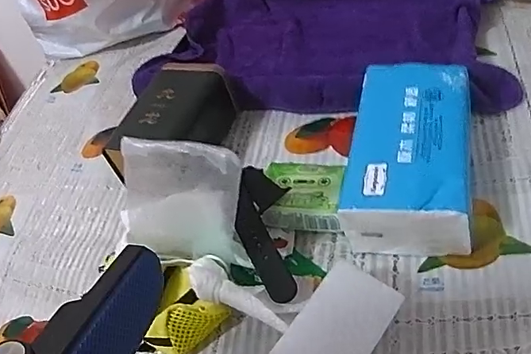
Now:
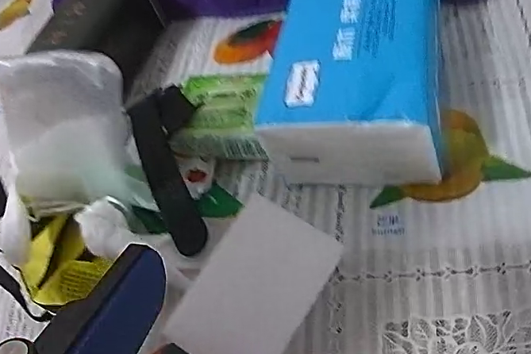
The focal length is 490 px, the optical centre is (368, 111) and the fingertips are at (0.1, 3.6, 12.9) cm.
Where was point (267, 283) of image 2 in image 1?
[349, 322]
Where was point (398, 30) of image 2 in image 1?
[445, 141]
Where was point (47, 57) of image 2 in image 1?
[180, 146]
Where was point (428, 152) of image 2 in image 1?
[464, 233]
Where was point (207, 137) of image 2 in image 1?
[291, 214]
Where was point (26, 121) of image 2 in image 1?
[145, 191]
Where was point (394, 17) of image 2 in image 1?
[441, 130]
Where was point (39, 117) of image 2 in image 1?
[158, 189]
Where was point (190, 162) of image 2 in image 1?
[275, 232]
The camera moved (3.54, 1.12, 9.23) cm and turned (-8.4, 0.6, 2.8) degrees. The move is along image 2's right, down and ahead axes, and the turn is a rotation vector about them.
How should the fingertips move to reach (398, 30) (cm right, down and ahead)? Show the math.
Match in image 1: (445, 141)
Lens distortion: small
Without the rotation = (445, 141) rotated by (8.4, -0.6, -2.8) degrees = (440, 65)
Disparity in x = 440 - 398 = 42 px
Pixels from centre = 440 - 368 = 72 px
Depth = (focal length * move right - pixels from centre * move ahead) / disparity = (490 * 3.54 - 72 * 9.23) / 42 = (1734.6 - 664.56) / 42 = 1070.04 / 42 = 25.5 cm
Right of the camera = (x - centre x) * depth / focal length = (398 - 368) * 25.5 / 490 = 1.6 cm
Down from the camera = (y - centre y) * depth / focal length = (30 - 111) * 25.5 / 490 = -4.2 cm
From the fingertips = (right, down, depth) - fingertips = (1.6, -4.2, 25.5) - (0.1, 3.6, 12.9) = (1.5, -7.8, 12.6) cm
Between the fingers? no
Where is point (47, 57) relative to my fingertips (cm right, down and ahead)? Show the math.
Match in image 1: (180, 146)
Lens distortion: too large to triangulate
Depth by eye ~ 20.5 cm
Right of the camera ~ -16.0 cm
Down from the camera ~ -2.7 cm
From the fingertips = (right, down, depth) - fingertips = (-16.0, -2.7, 20.5) - (0.1, 3.6, 12.9) = (-16.1, -6.3, 7.6) cm
Between the fingers? no
